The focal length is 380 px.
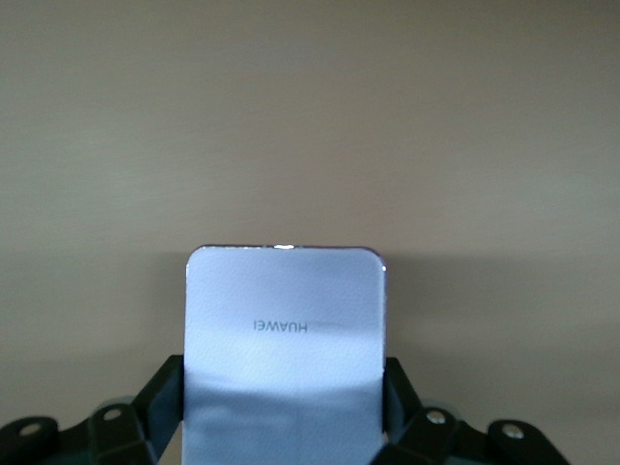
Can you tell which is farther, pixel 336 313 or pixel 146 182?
pixel 146 182

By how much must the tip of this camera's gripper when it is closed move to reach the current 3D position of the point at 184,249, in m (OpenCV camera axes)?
(-0.051, -0.052, 0.018)

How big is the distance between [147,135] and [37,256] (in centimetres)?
7.8

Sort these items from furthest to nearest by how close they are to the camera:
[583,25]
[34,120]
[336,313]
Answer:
[583,25]
[34,120]
[336,313]

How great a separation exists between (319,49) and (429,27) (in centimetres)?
5.9

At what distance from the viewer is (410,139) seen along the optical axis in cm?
19.1

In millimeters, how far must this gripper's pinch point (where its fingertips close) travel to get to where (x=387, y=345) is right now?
55

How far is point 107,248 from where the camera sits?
179 millimetres

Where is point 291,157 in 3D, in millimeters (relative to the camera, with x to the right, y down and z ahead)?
(-11, -38, 186)

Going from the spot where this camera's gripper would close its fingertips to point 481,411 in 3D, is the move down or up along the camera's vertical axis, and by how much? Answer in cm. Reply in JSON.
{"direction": "down", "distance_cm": 3.2}

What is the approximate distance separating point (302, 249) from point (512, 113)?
0.141 m

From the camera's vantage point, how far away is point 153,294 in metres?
0.181

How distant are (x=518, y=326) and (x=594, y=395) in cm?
5.6

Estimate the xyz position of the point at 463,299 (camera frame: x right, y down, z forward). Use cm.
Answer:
(7.8, 3.4, 19.2)

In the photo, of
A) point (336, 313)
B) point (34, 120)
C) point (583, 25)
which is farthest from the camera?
point (583, 25)

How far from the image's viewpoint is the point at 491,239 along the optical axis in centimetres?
19.4

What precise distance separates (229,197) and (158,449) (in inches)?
4.27

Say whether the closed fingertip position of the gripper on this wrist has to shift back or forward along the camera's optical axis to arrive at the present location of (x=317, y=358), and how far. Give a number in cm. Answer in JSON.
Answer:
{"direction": "back", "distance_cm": 2.9}

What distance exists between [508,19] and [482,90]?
0.041 metres

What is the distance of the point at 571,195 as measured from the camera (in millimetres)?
198

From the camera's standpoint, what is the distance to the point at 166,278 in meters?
0.181

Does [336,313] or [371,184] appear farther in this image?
[371,184]

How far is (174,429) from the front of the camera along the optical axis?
0.137 metres

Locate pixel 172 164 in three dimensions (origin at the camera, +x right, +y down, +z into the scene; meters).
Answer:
(-0.068, -0.034, 0.182)

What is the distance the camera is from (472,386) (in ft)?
0.631

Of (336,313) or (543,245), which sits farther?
(543,245)

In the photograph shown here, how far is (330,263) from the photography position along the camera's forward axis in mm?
137
